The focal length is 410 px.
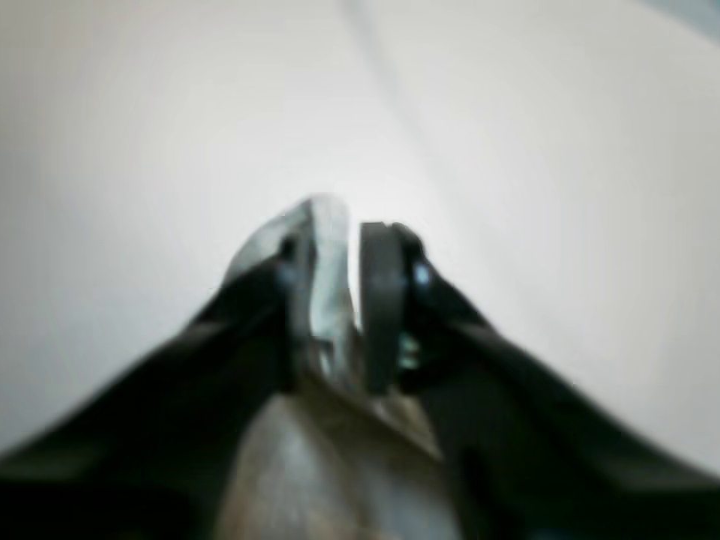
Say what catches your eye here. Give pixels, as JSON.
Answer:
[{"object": "t-shirt", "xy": [327, 284]}]

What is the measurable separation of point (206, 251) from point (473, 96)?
207 mm

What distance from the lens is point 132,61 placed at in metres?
0.267

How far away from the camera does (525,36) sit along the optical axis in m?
0.305

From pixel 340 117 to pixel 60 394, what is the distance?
23.3 centimetres

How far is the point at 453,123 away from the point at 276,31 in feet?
0.458

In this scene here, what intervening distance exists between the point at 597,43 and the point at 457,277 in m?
0.218

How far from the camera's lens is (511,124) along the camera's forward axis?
0.283 meters

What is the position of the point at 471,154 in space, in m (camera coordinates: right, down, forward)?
(0.073, -0.076, 0.273)

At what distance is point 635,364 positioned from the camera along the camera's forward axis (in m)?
0.243

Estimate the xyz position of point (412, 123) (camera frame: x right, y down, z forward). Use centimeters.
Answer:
(3.5, -9.8, 27.6)

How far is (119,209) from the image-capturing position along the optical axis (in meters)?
0.240

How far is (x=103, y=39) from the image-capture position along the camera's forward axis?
0.269 m

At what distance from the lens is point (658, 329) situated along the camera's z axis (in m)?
0.250

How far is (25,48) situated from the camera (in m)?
0.261
